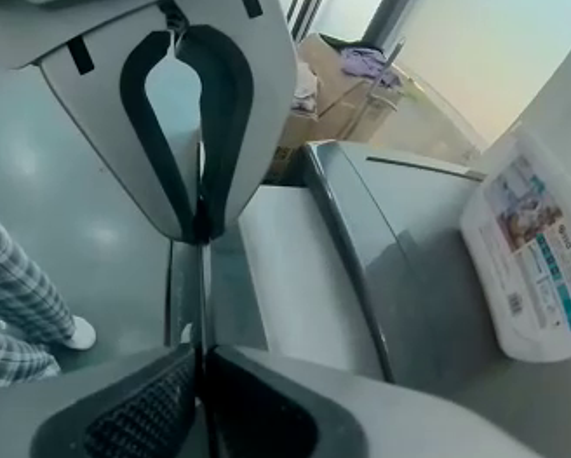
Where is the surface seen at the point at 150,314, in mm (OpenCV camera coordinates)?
(-441, 298, 783)

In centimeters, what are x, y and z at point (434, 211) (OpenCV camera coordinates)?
(13.0, -1.4, 22.7)

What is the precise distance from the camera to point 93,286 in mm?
728

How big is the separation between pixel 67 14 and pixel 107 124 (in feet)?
0.144

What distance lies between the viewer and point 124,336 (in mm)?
698

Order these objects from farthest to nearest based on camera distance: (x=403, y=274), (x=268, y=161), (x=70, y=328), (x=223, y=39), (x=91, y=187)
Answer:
(x=91, y=187)
(x=70, y=328)
(x=403, y=274)
(x=268, y=161)
(x=223, y=39)

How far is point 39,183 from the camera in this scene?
2.615 feet

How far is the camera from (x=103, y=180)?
0.956 metres

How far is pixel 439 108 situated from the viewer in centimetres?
119.0

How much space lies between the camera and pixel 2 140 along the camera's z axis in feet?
2.572

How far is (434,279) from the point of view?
0.174 metres

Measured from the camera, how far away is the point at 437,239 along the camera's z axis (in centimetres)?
20.3

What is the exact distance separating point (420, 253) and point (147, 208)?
17.4 cm

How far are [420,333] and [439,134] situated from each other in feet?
4.406

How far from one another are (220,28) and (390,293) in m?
0.151

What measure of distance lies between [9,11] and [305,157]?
0.193 m

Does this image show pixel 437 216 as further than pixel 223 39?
Yes

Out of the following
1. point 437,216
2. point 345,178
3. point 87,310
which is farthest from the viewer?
point 87,310

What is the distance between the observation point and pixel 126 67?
74 mm

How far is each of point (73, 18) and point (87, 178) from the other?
1.184m

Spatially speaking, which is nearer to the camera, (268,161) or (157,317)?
(268,161)

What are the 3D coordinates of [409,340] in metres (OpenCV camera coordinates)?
(0.068, 0.058, 0.136)

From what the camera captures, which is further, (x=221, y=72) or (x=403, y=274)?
(x=403, y=274)
